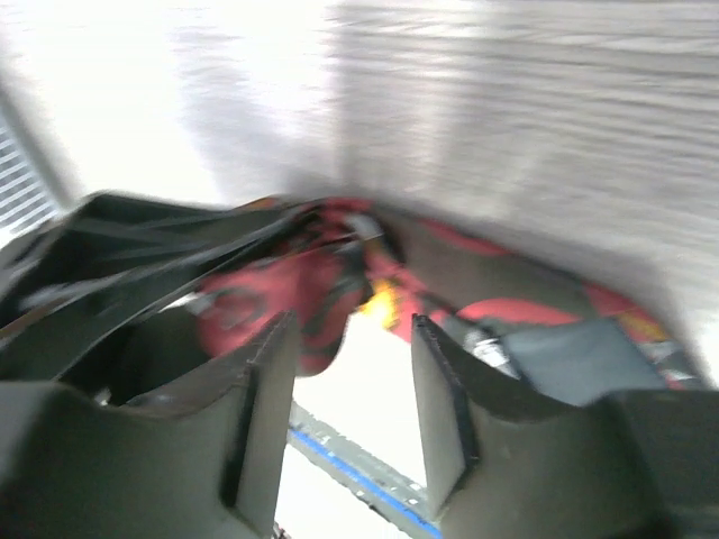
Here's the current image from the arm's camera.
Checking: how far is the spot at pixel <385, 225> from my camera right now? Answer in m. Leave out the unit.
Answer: 0.17
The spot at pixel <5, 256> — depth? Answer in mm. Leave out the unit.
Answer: 150
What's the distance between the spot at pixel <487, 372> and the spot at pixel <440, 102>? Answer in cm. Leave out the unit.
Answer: 8
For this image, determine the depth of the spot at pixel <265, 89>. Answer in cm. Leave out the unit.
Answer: 17
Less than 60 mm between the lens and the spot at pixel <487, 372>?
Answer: Nope
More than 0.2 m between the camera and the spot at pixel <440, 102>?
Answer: Nope
